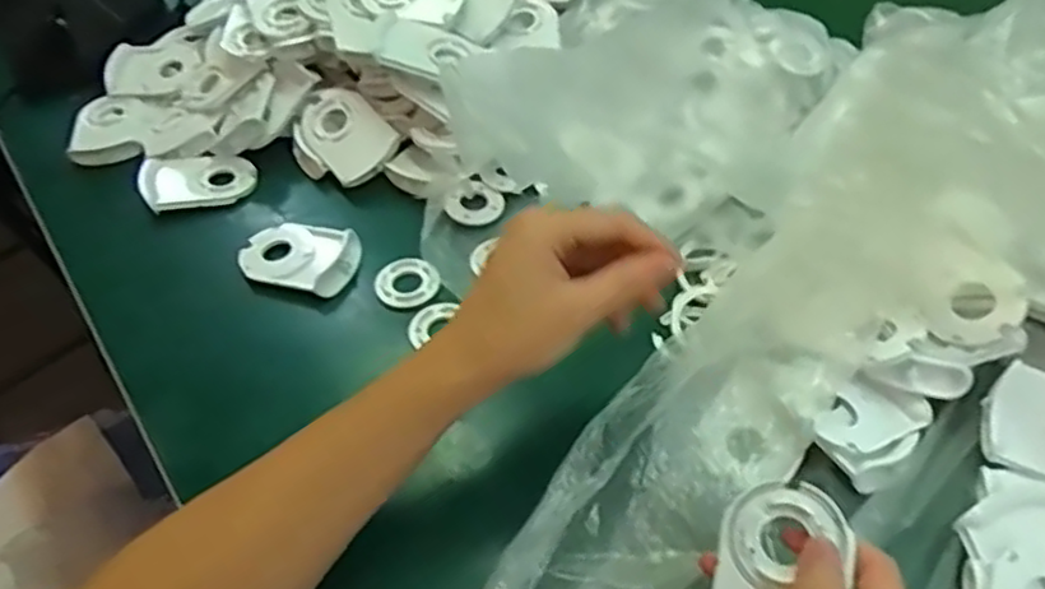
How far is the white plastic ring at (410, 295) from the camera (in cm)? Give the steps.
Endpoints: (373, 283), (441, 283)
Real span ≈ 4.7 cm
Span in the image = 441 − 373 = 68 px
Focal length ≈ 800 px
Distance from the camera = focal length × real span ÷ span in the image = 800 × 4.7 ÷ 68 = 55.3 cm
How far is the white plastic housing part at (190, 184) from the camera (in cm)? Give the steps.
Endpoints: (137, 187), (257, 180)
Real span ≈ 9.5 cm
Span in the image = √((257 − 137)² + (187 − 180)²) = 120 px
Distance from the camera = focal length × real span ÷ span in the image = 800 × 9.5 ÷ 120 = 63.3 cm
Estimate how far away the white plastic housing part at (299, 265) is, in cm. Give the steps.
Endpoints: (238, 253), (358, 266)
Real span ≈ 8.8 cm
Span in the image = √((358 − 238)² + (266 − 253)²) = 121 px
Distance from the camera = focal length × real span ÷ span in the image = 800 × 8.8 ÷ 121 = 58.2 cm
